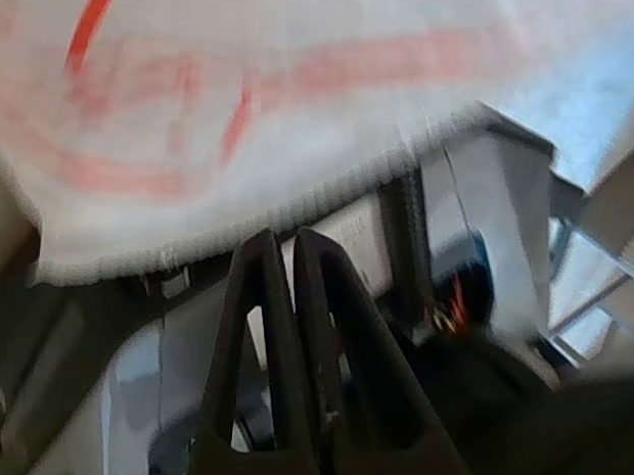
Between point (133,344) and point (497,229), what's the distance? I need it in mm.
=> Around 226 millimeters, point to point.
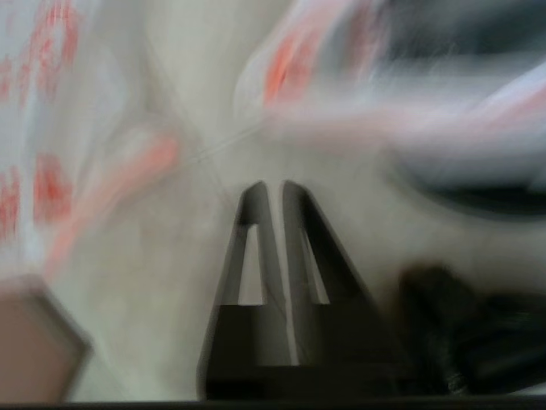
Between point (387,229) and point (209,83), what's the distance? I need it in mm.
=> Around 343 millimeters, point to point.
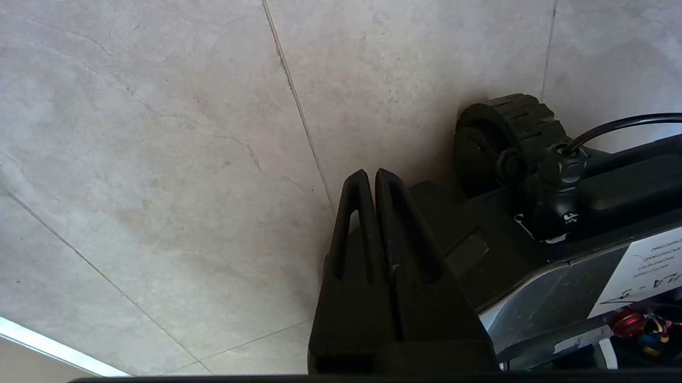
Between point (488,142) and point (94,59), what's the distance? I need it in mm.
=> Around 380 millimeters, point to point.
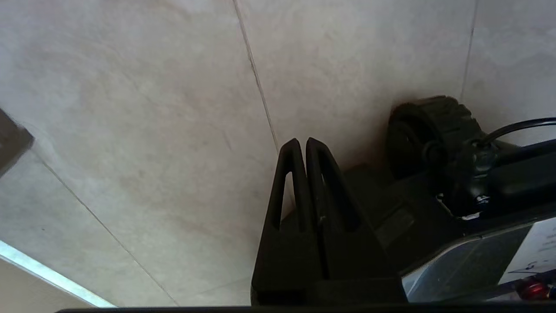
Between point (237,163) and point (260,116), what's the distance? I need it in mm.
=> Around 84 millimeters, point to point.
